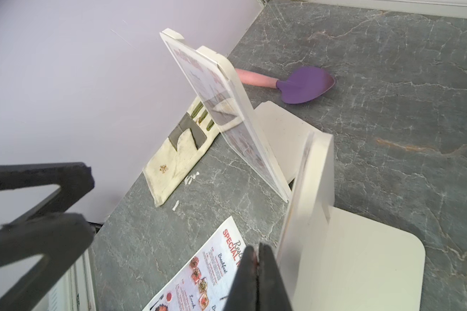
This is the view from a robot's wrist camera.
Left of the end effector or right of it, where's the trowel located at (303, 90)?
right
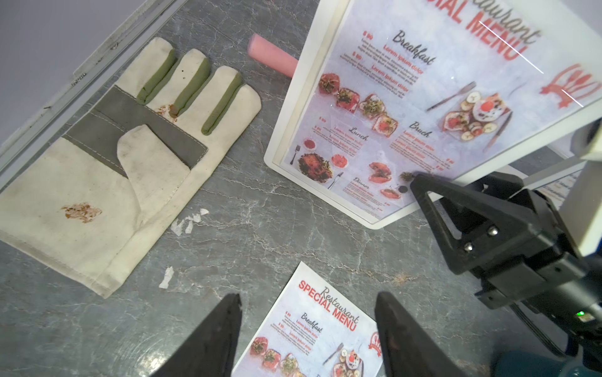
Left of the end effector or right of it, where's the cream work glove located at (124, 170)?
left
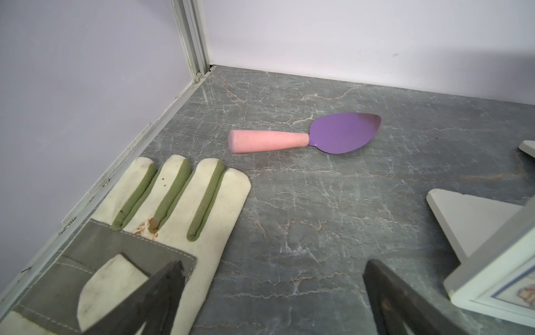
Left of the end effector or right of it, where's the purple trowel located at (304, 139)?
right
